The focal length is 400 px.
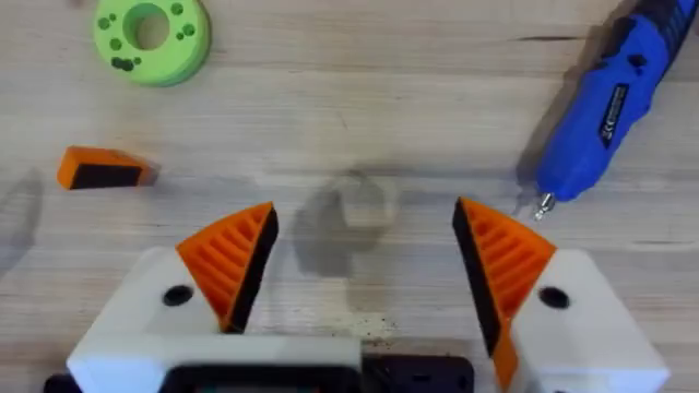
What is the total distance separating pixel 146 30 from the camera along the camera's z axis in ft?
1.110

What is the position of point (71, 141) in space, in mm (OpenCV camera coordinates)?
(-244, -43, 344)

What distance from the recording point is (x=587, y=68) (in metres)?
0.345

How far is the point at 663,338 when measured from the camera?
0.352 m

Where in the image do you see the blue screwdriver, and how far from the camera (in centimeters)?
(606,104), 30.4 centimeters

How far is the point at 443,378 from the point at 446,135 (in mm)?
207

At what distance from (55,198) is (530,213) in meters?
0.412

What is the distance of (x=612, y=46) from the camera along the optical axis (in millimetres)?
319

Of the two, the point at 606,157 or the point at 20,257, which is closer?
the point at 606,157

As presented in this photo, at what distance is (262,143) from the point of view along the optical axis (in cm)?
34.6

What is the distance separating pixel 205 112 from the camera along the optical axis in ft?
1.131

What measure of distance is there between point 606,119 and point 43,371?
513mm

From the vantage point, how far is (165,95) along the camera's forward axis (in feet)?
1.128

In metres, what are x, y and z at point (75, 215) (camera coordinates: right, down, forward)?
(-0.242, 0.021, 0.346)

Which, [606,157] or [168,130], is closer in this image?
[606,157]

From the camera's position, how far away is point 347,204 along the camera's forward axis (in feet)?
1.139

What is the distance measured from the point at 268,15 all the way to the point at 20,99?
0.738 ft
